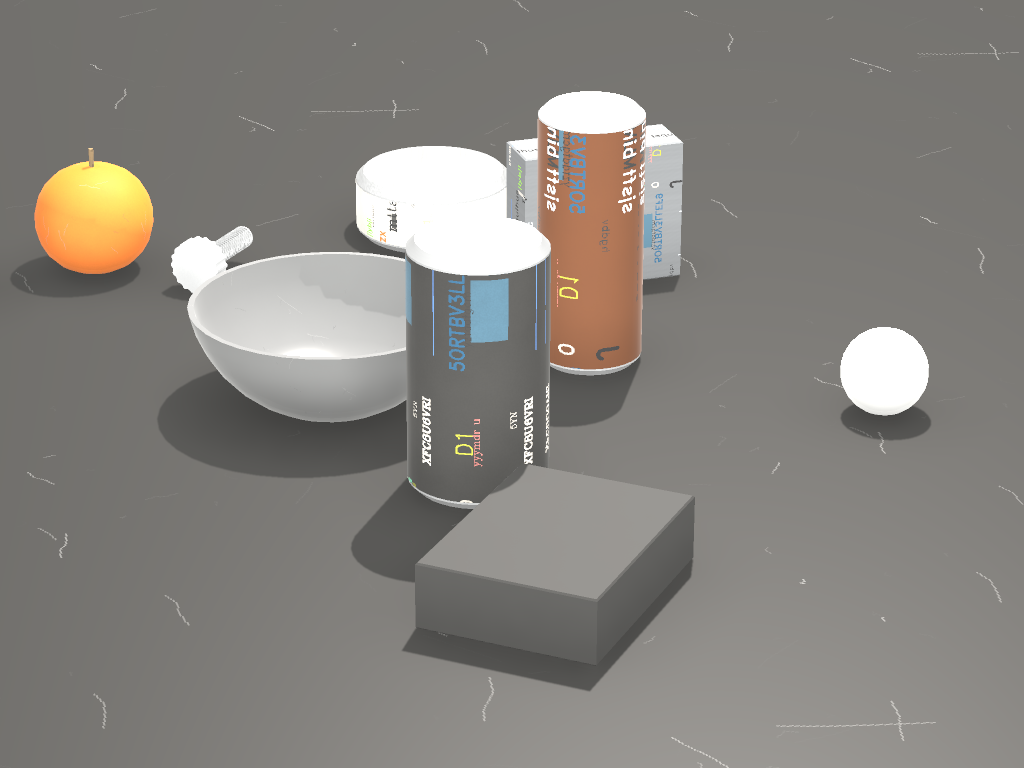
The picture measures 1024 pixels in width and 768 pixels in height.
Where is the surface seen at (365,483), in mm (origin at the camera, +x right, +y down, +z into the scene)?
(-68, 46, 1628)

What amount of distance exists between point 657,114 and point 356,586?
64.7cm

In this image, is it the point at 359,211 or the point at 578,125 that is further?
the point at 359,211

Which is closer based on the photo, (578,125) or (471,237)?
(471,237)

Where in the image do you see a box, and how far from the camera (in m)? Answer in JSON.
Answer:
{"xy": [555, 563], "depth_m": 1.482}

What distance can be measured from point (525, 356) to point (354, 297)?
205mm

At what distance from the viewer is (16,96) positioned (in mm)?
2133

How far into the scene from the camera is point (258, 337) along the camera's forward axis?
5.717 ft

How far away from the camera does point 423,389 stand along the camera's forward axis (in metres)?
1.586

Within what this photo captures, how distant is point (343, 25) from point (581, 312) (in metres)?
0.591

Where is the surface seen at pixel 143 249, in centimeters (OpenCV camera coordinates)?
(-19.7, -7.2, 186.5)

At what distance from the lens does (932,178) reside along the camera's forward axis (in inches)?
79.00

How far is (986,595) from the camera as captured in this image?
5.004 ft

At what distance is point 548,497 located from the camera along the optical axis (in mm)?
1542

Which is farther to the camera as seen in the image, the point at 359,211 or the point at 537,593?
the point at 359,211

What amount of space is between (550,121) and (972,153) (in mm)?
428

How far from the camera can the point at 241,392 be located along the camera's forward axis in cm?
168.7

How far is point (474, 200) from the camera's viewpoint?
1.885m
